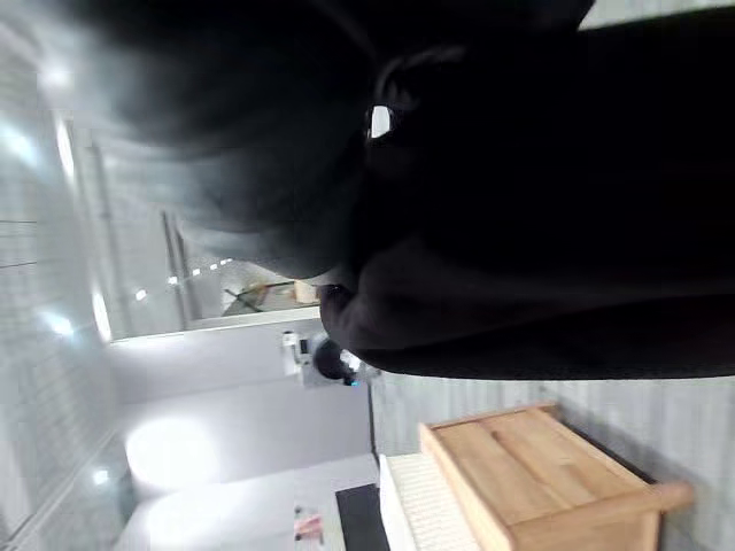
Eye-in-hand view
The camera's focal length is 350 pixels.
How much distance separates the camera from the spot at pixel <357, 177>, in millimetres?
97 millimetres
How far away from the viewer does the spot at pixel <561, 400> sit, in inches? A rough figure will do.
42 inches
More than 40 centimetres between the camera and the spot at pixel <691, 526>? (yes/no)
yes
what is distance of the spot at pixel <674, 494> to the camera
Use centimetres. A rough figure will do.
72 centimetres
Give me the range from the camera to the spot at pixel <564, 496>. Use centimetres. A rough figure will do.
76 centimetres
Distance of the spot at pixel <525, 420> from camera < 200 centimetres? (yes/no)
yes
